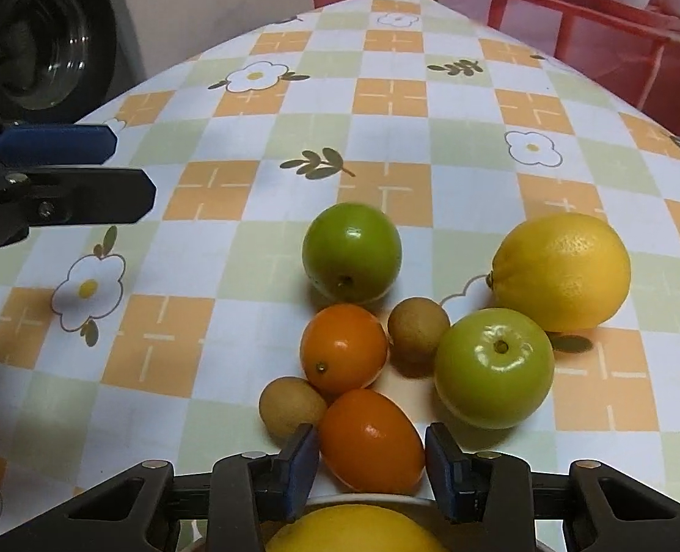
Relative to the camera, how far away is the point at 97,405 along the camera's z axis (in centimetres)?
20.1

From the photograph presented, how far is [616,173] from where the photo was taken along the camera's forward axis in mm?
267

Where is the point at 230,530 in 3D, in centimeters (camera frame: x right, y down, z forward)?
(-1.9, 4.0, 6.4)

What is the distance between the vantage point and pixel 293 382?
0.176 metres

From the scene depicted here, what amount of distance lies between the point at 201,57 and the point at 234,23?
77.5cm

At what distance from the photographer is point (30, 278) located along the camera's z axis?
26.0cm

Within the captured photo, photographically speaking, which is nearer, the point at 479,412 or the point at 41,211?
the point at 41,211

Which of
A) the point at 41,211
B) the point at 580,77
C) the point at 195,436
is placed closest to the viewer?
the point at 41,211

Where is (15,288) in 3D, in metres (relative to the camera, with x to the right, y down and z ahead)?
(-0.225, 0.001, 0.257)

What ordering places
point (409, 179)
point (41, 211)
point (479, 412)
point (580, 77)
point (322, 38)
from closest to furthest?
point (41, 211) → point (479, 412) → point (409, 179) → point (580, 77) → point (322, 38)

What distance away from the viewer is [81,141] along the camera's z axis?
16.4 centimetres

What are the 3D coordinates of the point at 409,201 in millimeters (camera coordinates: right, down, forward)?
(40, -43, 260)

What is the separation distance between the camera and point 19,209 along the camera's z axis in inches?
4.33

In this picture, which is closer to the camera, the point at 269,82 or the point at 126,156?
the point at 126,156

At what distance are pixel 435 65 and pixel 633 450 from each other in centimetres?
33.0

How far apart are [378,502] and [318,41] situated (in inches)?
16.11

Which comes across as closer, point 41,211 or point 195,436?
point 41,211

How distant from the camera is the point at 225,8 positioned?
100.3 cm

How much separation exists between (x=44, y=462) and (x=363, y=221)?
0.653 feet

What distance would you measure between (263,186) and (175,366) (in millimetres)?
125

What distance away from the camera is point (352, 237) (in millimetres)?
193

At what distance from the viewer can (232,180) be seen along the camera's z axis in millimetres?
287

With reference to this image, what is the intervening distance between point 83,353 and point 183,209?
0.353 feet
